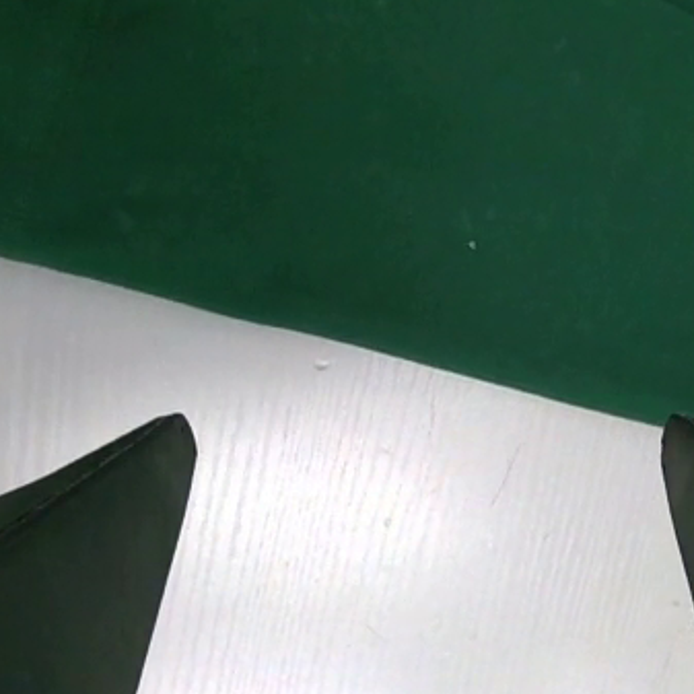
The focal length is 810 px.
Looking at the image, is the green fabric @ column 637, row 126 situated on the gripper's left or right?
right

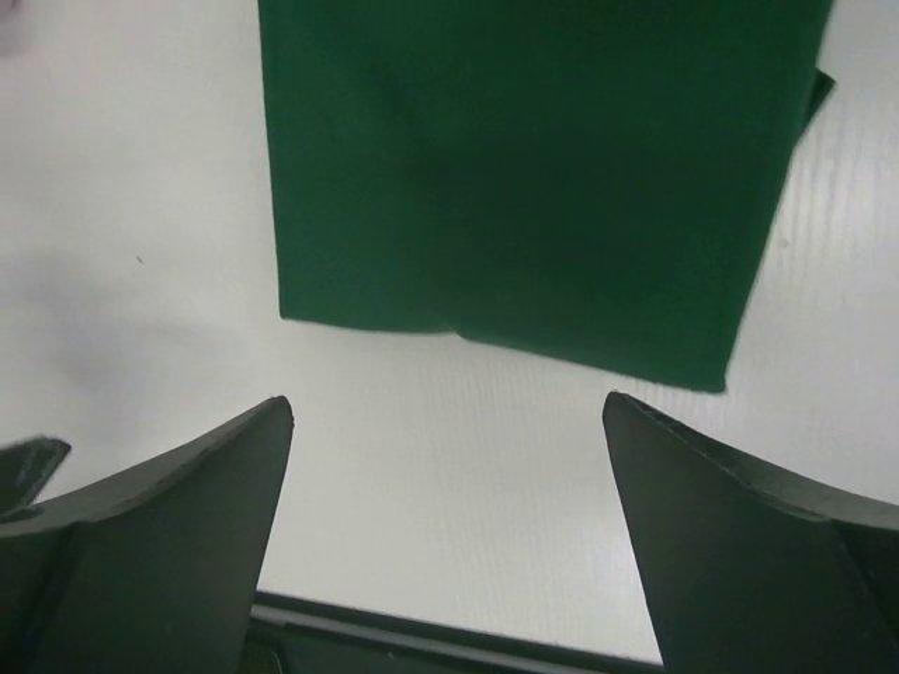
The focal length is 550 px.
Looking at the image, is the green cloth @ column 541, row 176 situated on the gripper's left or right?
right

